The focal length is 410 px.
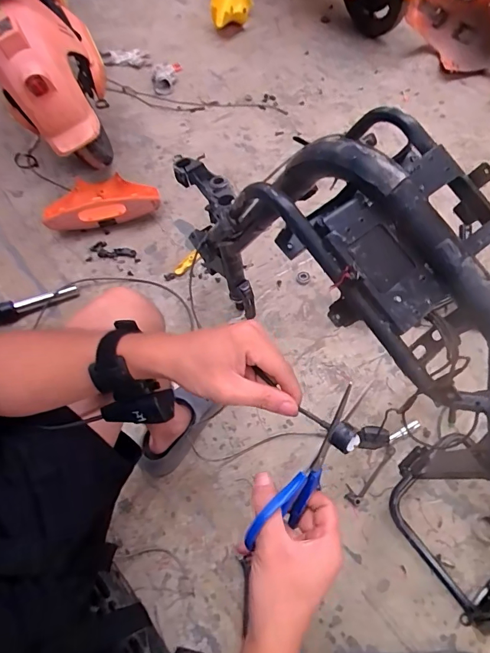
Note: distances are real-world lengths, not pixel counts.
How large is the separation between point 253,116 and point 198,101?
0.677 ft

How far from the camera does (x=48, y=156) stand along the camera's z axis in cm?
122.3

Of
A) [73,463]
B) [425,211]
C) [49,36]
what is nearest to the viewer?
[425,211]

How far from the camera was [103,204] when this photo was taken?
1.029 meters

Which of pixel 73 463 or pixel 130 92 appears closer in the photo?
pixel 73 463

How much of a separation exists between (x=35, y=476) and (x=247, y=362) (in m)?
0.275

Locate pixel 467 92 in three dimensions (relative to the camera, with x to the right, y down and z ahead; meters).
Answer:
(0.779, -0.818, 1.430)

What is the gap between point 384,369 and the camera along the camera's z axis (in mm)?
907

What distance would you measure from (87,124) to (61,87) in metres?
0.138

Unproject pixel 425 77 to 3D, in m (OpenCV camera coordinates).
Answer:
(0.661, -0.914, 1.495)

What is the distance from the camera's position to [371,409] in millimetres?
872

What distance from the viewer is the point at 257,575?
0.313m

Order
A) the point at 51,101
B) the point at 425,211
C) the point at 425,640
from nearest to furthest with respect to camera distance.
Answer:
the point at 425,211 → the point at 425,640 → the point at 51,101

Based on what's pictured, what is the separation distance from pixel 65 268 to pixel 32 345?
2.364 feet

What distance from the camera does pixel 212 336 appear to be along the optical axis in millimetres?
345

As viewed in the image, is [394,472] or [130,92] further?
[130,92]

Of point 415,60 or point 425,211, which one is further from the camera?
point 415,60

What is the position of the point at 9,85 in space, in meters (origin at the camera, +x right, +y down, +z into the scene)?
(-0.683, -0.696, 1.181)

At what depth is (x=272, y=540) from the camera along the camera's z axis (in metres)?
0.317

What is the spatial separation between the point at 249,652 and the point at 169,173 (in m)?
1.174

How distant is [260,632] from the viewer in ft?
0.989

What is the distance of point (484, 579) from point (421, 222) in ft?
2.286

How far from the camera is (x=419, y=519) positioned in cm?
77.4
